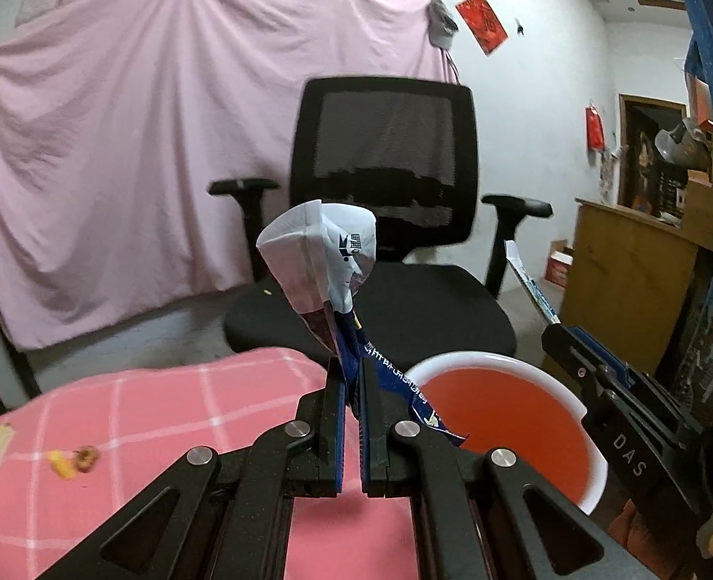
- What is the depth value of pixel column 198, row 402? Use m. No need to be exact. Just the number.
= 0.26
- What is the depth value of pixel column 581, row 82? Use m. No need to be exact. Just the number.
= 1.74
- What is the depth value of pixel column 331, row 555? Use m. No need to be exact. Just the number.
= 0.15
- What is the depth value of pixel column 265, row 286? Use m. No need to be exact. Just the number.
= 0.58
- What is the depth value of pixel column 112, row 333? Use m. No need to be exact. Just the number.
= 0.83
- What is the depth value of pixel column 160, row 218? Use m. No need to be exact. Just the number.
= 0.78
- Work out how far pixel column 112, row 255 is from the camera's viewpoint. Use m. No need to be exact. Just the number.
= 0.74
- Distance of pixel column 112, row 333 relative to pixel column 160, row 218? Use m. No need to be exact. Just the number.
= 0.44
